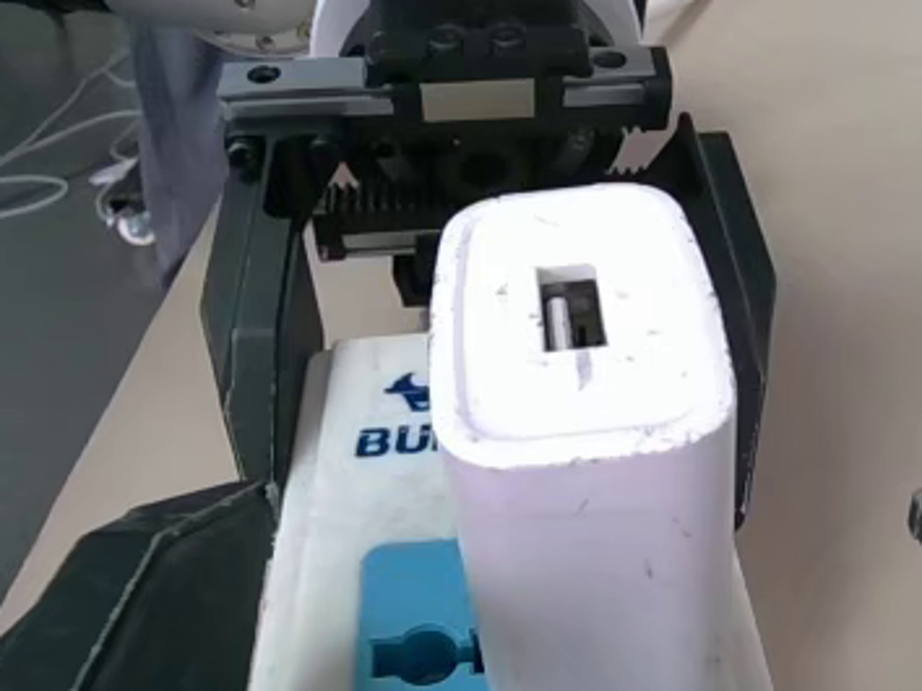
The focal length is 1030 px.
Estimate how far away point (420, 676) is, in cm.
12.3
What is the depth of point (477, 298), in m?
0.097
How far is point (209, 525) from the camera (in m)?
0.086
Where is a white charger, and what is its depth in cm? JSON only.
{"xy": [582, 374], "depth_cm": 8.7}
